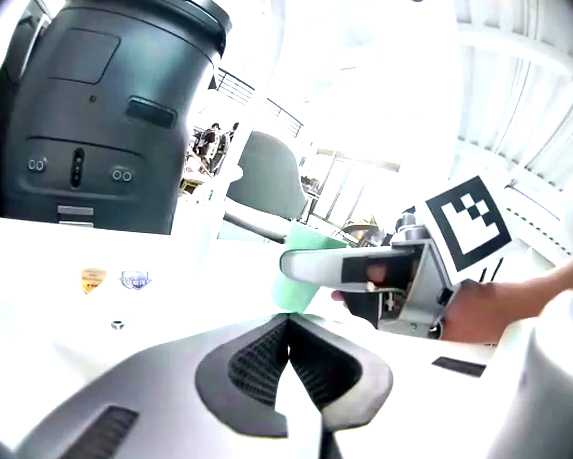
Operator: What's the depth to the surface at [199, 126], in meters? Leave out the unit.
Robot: 4.25
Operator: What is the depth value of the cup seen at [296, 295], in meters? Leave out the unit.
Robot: 0.16
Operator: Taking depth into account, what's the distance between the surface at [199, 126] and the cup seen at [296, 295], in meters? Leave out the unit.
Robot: 5.93
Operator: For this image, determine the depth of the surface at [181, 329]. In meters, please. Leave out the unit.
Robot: 0.14
